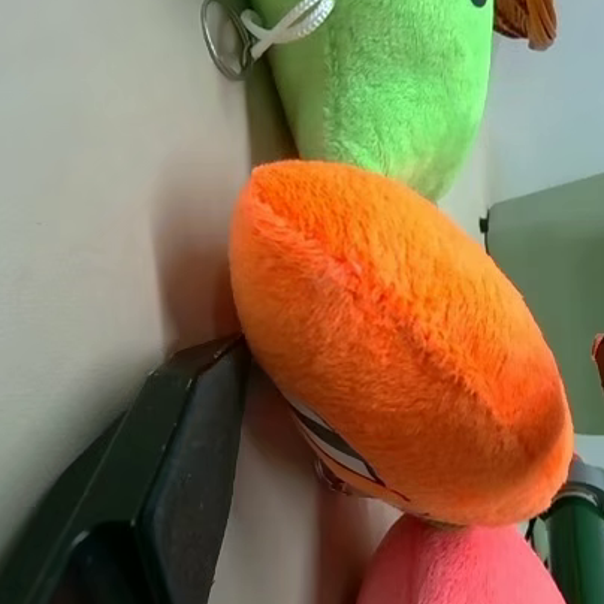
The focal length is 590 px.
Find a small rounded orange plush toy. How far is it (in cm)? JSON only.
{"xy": [408, 359], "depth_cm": 8.3}
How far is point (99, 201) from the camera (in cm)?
8.2
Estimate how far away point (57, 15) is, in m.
0.080
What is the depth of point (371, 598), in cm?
12.5
